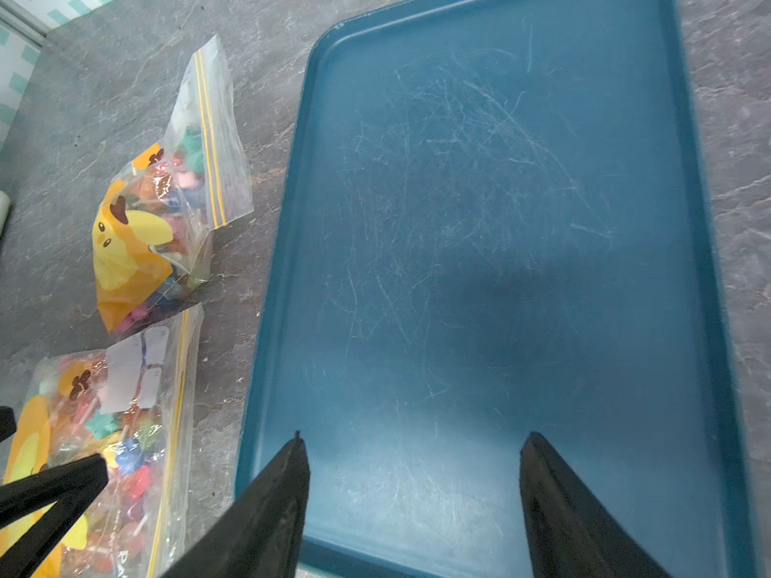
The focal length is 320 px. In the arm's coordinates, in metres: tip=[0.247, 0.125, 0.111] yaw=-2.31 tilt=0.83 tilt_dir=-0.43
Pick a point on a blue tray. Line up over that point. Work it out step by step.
Blue tray: pixel (493, 292)
Spot straight below the gripper: (468, 431)
Offset right in the picture ≈ 0.019 m
Offset up in the picture ≈ 0.074 m
Picture right, in the arm's axes = (cos(yaw), sin(yaw)) = (cos(-2.31), sin(-2.31)) = (-0.674, -0.739)
Picture up, in the arm's axes = (-sin(yaw), cos(yaw)) = (0.739, -0.674)
Move = offset right · picture right + offset up · picture up = 0.019 · (-0.674, -0.739) + 0.074 · (0.739, -0.674) = (0.042, -0.064) m
Target = tip + move = (0.247, 0.125) + (0.042, -0.064) = (0.289, 0.061) m
Distance to move = √(0.042² + (-0.064)²) = 0.077 m
Already lined up (within 0.02 m)? 0.077 ≥ 0.02, so no
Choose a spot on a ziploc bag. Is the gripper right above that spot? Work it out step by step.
Ziploc bag: pixel (111, 400)
Spot straight below the gripper: (468, 431)
Offset right in the picture ≈ -0.289 m
Offset up in the picture ≈ 0.013 m
Picture right, in the arm's axes = (cos(yaw), sin(yaw)) = (cos(-2.31), sin(-2.31)) = (-0.674, -0.739)
Picture up, in the arm's axes = (-sin(yaw), cos(yaw)) = (0.739, -0.674)
Move = offset right · picture right + offset up · picture up = -0.289 · (-0.674, -0.739) + 0.013 · (0.739, -0.674) = (0.204, 0.205) m
Target = tip + move = (0.247, 0.125) + (0.204, 0.205) = (0.451, 0.330) m
Distance to move = √(0.204² + 0.205²) = 0.289 m
Lined up (within 0.02 m)? 0.289 ≥ 0.02, so no
